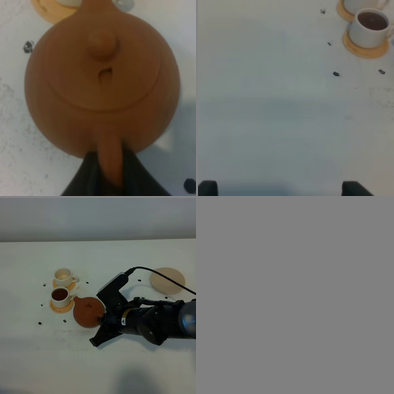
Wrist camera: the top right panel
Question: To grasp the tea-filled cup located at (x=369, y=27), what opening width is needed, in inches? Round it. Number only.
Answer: 2

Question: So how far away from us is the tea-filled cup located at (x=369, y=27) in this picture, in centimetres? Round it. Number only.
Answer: 37

